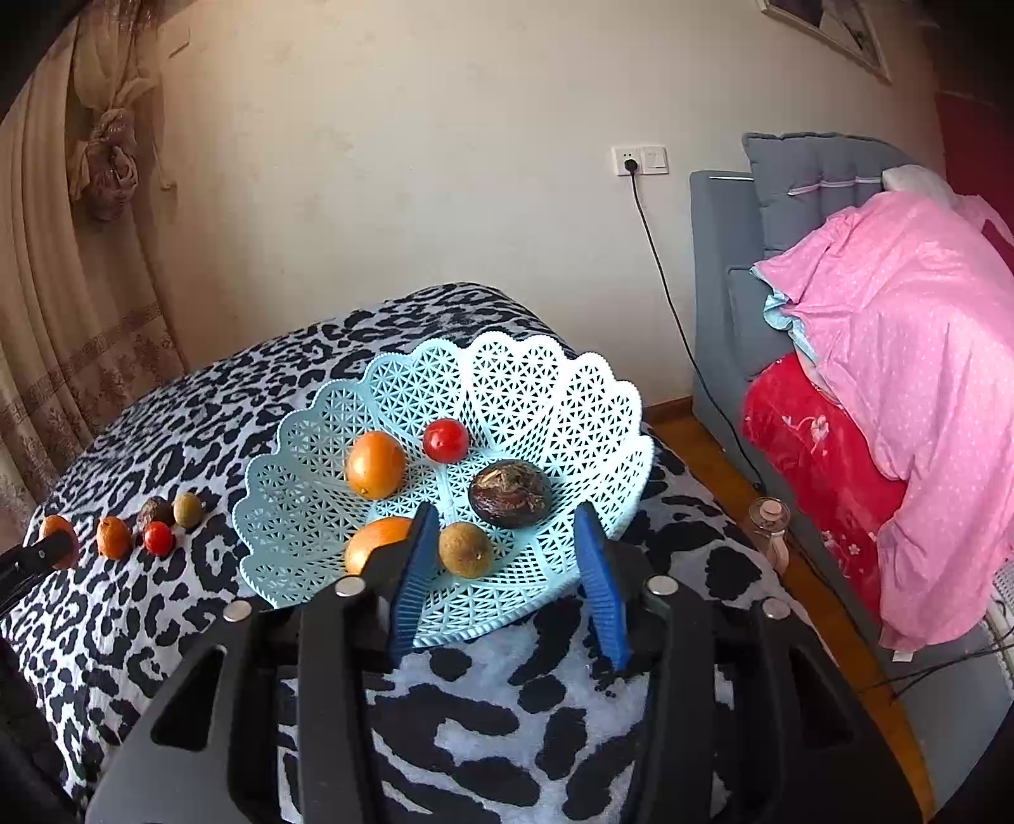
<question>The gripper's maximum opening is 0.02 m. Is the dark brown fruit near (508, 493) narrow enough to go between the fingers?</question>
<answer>no</answer>
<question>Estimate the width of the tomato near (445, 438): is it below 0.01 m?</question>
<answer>no</answer>
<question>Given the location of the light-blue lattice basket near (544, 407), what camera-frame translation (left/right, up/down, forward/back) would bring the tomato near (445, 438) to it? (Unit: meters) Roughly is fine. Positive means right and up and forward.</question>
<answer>0.06, 0.02, 0.01</answer>
